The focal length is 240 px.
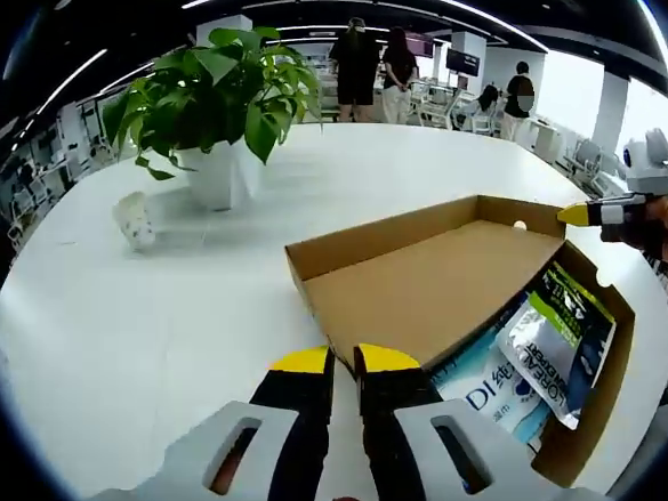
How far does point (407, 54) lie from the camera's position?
189.1 cm

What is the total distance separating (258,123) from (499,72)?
6.810m

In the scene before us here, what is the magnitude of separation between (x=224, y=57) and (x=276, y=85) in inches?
6.53

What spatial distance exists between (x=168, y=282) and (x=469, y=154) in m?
0.812

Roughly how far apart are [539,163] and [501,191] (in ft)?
1.790

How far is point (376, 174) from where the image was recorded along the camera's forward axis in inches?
19.09

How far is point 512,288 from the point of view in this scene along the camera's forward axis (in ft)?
0.535

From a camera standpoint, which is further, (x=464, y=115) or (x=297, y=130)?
(x=464, y=115)

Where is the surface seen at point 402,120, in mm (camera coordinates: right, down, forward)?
(787, -1517, 2448)

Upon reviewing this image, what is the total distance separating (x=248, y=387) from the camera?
0.607 ft

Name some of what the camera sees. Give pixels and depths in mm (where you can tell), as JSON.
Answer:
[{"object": "open cardboard shoe box", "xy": [429, 282], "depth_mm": 205}, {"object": "potted plant", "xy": [218, 105], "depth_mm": 240}, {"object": "small white cup", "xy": [134, 219]}]

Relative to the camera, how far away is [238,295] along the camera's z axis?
0.865 feet

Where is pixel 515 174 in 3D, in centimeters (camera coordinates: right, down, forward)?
(54.3, -22.6, 54.7)

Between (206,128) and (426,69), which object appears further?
(426,69)

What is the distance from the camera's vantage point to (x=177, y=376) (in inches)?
7.21

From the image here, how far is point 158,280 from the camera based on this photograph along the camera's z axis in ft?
0.897

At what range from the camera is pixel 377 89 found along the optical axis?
2328 millimetres

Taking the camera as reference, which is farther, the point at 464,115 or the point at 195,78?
the point at 464,115
